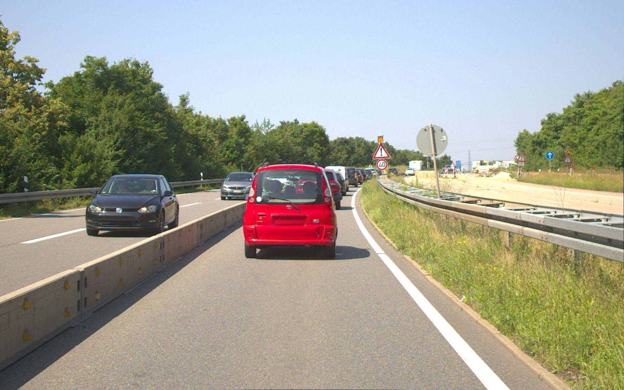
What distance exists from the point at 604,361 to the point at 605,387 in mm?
734

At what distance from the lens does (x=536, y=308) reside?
32.5 ft

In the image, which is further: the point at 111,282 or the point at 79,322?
the point at 111,282

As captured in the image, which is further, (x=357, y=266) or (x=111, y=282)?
(x=357, y=266)

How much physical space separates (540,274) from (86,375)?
19.7ft

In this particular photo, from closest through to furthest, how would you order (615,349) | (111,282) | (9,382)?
(9,382) < (615,349) < (111,282)

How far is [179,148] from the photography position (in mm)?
77700

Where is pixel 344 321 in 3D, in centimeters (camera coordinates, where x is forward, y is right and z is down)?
(1144, 35, 134)

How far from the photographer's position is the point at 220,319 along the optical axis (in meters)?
11.6

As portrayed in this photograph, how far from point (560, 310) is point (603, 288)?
0.88 meters

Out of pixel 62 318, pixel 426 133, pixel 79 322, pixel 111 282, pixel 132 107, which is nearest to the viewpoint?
pixel 62 318

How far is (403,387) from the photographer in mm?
7998

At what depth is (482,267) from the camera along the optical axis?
15.0m

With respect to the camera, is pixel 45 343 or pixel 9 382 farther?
pixel 45 343

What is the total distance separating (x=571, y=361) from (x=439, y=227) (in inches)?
584

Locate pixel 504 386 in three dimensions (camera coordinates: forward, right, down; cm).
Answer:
(804, 141, 140)

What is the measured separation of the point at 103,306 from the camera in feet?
39.0

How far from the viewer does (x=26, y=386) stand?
26.0 feet

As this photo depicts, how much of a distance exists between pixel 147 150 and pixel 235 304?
187ft

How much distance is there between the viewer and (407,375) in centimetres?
848

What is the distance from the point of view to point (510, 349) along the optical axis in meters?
9.58

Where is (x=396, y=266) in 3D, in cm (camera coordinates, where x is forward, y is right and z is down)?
(1808, 140, 121)

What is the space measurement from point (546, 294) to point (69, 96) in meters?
52.8
